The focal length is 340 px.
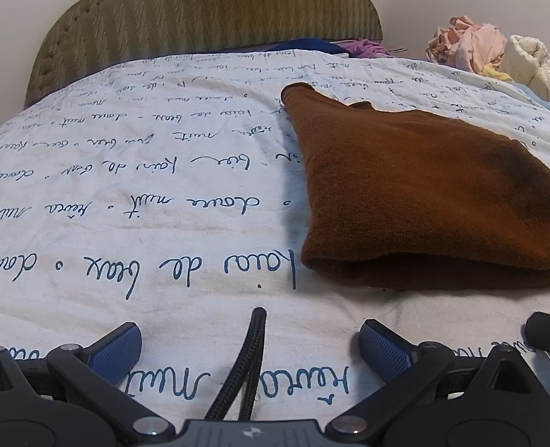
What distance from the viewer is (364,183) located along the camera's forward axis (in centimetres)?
16.9

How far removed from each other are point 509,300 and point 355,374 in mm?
108

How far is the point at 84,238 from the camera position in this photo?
19.4 cm

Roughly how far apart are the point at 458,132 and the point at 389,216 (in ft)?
0.51

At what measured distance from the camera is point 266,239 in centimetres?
19.7

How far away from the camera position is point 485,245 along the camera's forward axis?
14.9 cm

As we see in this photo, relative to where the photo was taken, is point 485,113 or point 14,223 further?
point 485,113

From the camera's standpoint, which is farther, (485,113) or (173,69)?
(173,69)

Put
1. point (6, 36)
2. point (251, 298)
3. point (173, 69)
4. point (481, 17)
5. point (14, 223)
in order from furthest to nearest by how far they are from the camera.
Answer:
point (481, 17) > point (6, 36) > point (173, 69) > point (14, 223) > point (251, 298)

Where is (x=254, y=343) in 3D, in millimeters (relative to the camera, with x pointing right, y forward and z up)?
(-8, 136, -50)

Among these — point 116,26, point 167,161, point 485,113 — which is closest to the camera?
point 167,161

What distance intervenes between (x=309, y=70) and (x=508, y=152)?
18.58 inches

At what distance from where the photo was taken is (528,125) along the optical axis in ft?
1.32

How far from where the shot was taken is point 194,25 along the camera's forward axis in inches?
44.22

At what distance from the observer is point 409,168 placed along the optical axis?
19.9 cm

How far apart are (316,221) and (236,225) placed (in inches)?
2.45

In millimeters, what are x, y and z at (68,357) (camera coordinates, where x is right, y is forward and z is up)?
(-58, 77, -37)

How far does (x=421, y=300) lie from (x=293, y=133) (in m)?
0.22

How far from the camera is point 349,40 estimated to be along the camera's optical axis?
1841 millimetres

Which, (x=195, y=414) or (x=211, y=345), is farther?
(x=211, y=345)

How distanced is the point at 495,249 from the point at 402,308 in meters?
0.06

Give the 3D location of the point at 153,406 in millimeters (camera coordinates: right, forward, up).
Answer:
(-48, 115, -73)

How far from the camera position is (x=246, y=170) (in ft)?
0.89
